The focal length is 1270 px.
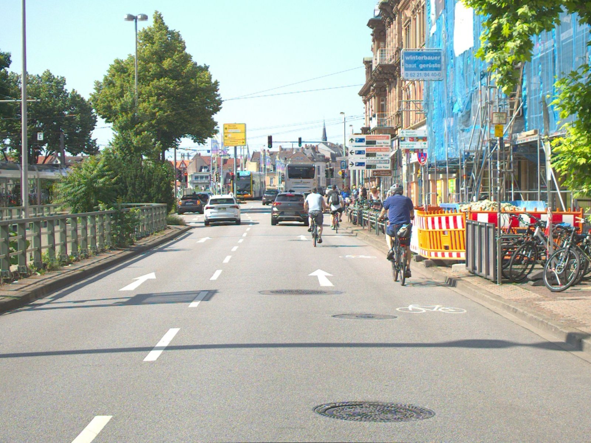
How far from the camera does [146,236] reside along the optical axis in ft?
134

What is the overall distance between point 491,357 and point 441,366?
0.91 meters

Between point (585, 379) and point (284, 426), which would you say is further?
point (585, 379)

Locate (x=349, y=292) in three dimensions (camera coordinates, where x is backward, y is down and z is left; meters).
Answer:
(-19.86, 1.11, -0.86)

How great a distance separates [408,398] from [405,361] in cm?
217

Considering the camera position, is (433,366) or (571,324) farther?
(571,324)

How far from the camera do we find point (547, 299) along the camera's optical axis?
57.6 feet

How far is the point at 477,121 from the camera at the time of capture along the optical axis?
40266 millimetres

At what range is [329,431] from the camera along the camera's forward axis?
827 cm

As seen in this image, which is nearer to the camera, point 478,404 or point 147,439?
point 147,439

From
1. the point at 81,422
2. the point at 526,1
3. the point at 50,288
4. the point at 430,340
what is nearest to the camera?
the point at 81,422

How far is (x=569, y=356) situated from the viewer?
40.3 feet

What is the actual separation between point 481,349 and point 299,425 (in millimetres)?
4731

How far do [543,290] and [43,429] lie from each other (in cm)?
1179

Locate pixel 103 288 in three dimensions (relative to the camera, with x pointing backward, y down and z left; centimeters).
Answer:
(-2209, 116, 335)

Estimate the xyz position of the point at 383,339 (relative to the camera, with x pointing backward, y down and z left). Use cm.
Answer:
(-1350, 125, -94)

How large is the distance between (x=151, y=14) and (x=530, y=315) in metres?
63.5

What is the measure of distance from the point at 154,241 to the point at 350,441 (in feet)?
108

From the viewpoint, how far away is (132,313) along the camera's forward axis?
17.1 meters

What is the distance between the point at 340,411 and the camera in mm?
9034

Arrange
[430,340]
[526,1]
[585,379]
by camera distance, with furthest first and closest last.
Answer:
[526,1] → [430,340] → [585,379]

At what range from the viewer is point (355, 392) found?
393 inches

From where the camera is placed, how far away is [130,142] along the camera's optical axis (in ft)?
218
